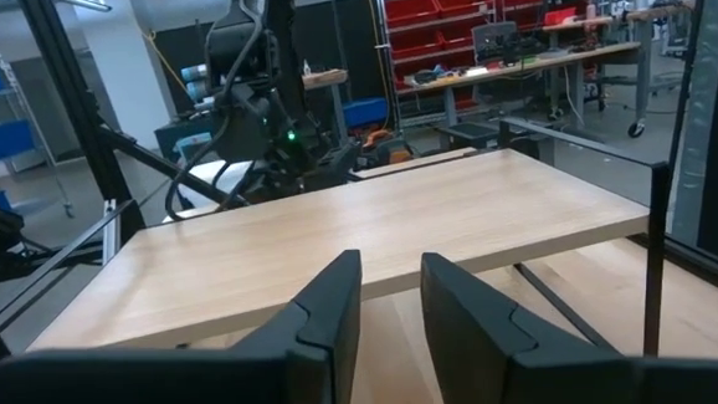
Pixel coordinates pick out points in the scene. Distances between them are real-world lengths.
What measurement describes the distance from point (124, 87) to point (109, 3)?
899mm

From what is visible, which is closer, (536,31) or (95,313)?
(95,313)

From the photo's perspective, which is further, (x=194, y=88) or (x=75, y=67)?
(x=194, y=88)

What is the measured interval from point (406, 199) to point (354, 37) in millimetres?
4309

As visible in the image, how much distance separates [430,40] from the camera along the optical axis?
404.4 cm

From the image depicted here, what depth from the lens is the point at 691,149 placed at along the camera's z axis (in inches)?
51.05

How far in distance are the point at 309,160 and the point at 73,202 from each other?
4.390 meters

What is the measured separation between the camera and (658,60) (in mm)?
3837

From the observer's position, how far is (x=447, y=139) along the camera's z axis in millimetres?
2582

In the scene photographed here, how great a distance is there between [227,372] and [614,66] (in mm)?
4535

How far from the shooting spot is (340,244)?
296 mm

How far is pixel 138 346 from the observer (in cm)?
23.5

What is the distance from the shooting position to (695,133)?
4.151 ft

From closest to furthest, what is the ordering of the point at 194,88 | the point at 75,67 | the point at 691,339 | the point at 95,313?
the point at 95,313
the point at 691,339
the point at 75,67
the point at 194,88

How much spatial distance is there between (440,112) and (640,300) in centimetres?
382.5

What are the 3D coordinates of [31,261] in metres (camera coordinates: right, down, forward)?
(-0.624, 0.113, 0.754)

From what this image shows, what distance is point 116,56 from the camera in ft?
14.449

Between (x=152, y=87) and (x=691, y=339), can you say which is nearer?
(x=691, y=339)

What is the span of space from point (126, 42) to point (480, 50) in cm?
378.0

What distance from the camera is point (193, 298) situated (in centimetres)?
26.1

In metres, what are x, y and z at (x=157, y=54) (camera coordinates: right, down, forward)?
(-2.208, -1.618, 4.330)

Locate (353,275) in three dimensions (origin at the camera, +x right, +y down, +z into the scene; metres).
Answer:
(-0.001, 0.016, 0.088)

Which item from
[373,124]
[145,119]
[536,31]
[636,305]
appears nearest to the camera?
[636,305]
